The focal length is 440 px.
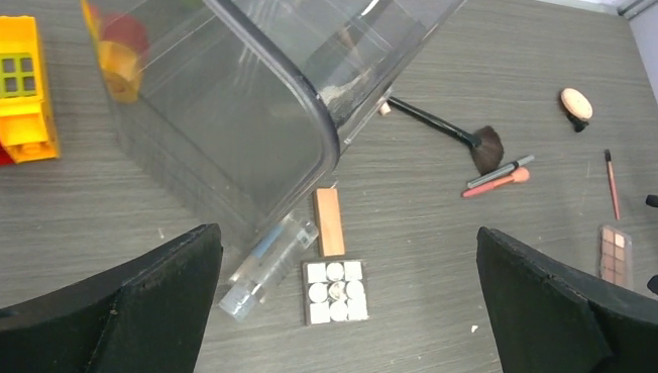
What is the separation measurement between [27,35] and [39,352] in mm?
470

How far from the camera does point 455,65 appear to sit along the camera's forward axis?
2.063ft

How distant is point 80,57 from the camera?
457mm

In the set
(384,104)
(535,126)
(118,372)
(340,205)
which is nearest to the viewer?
(118,372)

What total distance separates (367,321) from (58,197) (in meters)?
0.33

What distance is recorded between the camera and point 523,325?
10.6 centimetres

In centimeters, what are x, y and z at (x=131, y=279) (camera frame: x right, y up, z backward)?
(-4.3, -2.0, -9.7)

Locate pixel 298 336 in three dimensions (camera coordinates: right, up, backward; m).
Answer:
(-0.030, -0.152, -0.448)

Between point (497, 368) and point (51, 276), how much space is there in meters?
0.48

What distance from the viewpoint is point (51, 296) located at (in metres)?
0.09

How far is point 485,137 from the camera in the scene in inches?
23.54

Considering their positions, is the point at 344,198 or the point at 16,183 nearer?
the point at 16,183

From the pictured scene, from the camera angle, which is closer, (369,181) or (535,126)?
(369,181)

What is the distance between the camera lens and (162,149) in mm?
344

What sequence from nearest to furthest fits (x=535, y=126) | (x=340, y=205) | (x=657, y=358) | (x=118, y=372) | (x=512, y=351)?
(x=657, y=358) → (x=118, y=372) → (x=512, y=351) → (x=340, y=205) → (x=535, y=126)

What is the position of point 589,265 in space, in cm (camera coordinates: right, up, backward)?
(37.6, -11.3, -60.4)

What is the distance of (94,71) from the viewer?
1.502 ft

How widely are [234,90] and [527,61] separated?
0.63m

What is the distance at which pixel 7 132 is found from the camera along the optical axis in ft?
1.21

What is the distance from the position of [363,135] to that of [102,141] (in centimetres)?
28.6

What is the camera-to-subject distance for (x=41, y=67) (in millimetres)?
418

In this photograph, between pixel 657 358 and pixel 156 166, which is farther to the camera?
pixel 156 166

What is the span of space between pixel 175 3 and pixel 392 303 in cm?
39.7
